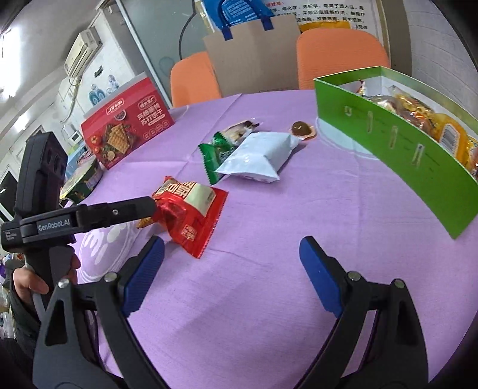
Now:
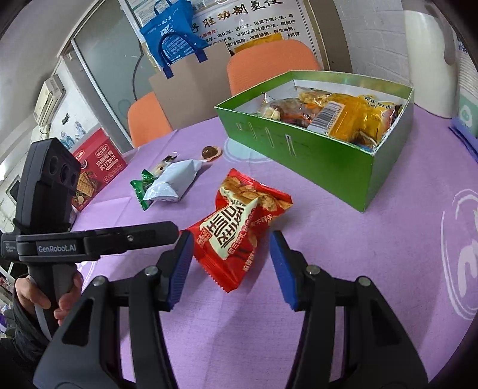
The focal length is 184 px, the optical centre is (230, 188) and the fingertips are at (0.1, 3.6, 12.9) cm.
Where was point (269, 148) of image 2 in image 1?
[384, 147]
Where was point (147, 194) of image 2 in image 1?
[225, 165]
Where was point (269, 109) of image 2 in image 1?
[388, 105]
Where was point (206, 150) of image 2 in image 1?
[299, 126]
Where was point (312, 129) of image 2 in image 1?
[445, 149]
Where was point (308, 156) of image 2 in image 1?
[431, 172]
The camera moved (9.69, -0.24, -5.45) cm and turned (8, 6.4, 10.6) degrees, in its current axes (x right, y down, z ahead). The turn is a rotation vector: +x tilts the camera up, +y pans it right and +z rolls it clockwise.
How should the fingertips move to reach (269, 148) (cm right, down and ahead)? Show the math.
Same point in image 1: (384, 147)
Lens distortion: too large to triangulate
Estimated depth ≈ 23.1 cm
Right of the camera ≈ 5.1 cm
Down from the camera ≈ -5.2 cm
From the fingertips = (right, down, depth) − fingertips = (5.1, -5.2, 23.1) − (0.1, 3.6, 12.9) = (5.0, -8.8, 10.2) cm
Would the fingertips close on that exact spot? no
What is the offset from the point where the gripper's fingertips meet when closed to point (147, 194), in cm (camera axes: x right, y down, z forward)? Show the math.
Same point in image 1: (225, 165)
Lens distortion: too large to triangulate
Estimated depth ≈ 26.3 cm
Right of the camera ≈ -12.8 cm
Down from the camera ≈ 0.9 cm
From the fingertips = (right, down, depth) − fingertips = (-12.8, 0.9, 26.3) − (0.1, 3.6, 12.9) = (-12.9, -2.7, 13.4) cm
Would the fingertips close on that exact spot? no
